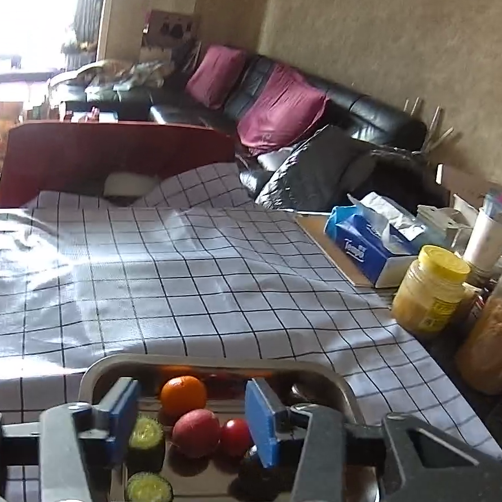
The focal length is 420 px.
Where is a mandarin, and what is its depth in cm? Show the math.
Pixel: (183, 394)
Endpoints: (161, 405), (205, 385)
Size in pixels = √((205 - 161)² + (405 - 385)²) = 48 px
True size ≈ 4.2 cm
Distance from the camera = focal length · true size / size in pixels = 420 · 4.2 / 48 = 36.8 cm
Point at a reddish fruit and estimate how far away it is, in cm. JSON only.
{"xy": [196, 432], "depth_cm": 32.3}
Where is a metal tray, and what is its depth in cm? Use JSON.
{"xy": [332, 380], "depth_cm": 39.3}
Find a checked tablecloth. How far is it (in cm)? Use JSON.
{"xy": [133, 282], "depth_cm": 49.6}
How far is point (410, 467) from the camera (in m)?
0.069
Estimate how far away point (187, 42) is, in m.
3.638
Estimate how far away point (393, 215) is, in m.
0.737
